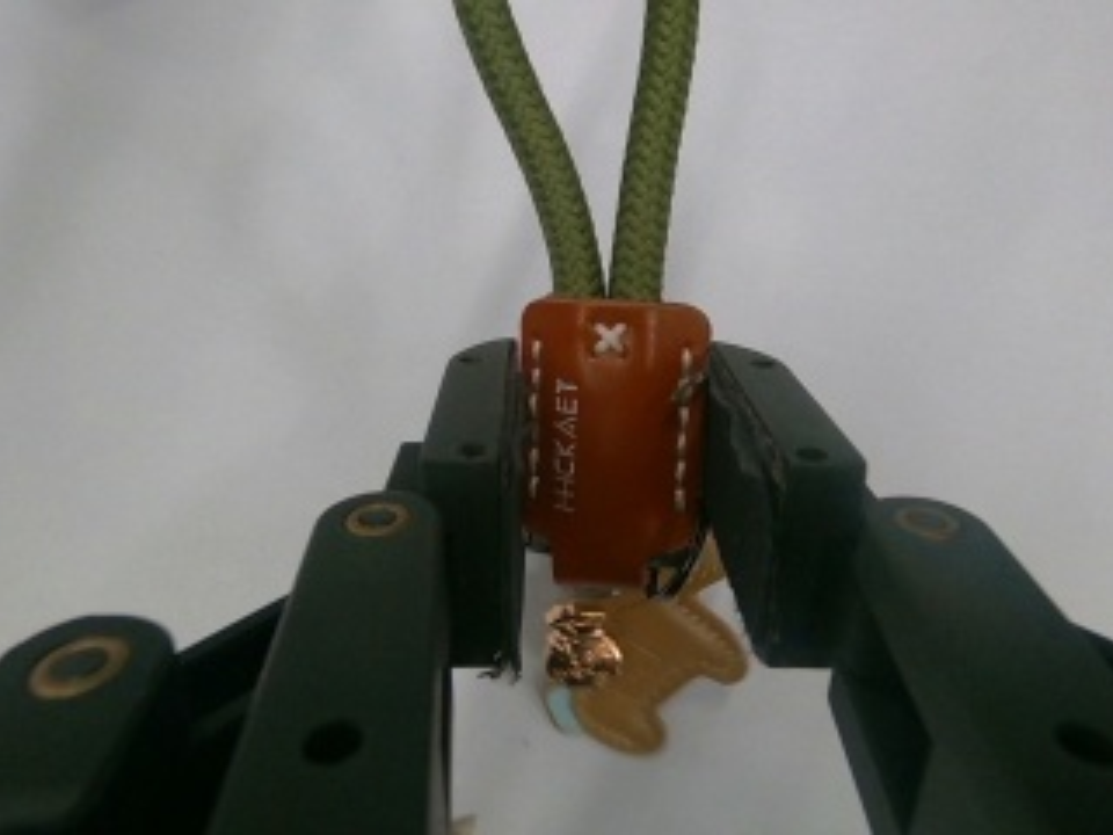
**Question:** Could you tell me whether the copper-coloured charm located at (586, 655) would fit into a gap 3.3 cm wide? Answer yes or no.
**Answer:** yes

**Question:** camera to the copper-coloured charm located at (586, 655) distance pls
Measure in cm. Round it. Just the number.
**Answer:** 16

